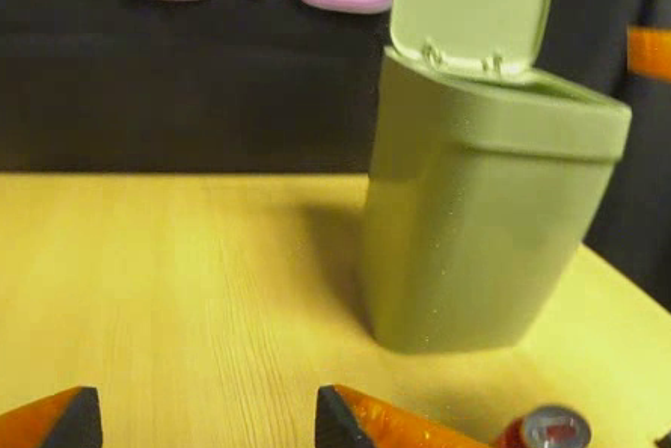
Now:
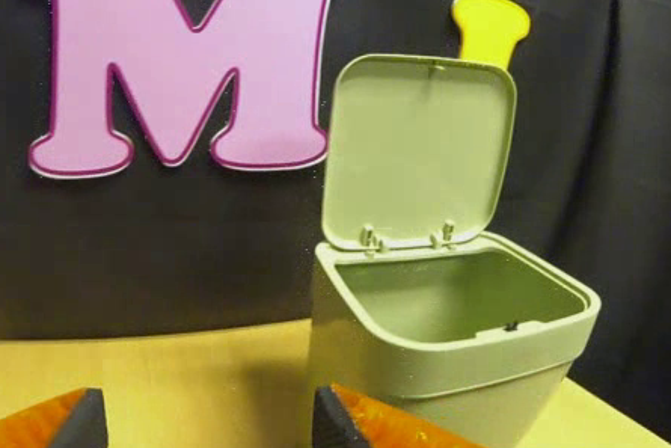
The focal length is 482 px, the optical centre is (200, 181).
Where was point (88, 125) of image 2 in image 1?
out of view
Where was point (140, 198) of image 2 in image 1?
[227, 26]
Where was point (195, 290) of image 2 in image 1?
[265, 126]
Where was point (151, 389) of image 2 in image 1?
[215, 217]
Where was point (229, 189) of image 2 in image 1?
[306, 25]
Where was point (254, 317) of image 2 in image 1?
[314, 164]
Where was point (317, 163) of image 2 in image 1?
[383, 9]
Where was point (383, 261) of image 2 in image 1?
[442, 73]
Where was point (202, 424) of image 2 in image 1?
[266, 241]
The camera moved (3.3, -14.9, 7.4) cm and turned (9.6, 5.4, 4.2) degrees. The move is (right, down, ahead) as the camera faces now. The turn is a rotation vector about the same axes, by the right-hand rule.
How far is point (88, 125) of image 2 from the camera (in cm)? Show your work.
Same point in image 1: out of view, so can't triangulate
Depth ≈ 51.0 cm
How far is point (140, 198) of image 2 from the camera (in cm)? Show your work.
Same point in image 1: (227, 26)
Lens distortion: too large to triangulate
Depth ≈ 57.3 cm
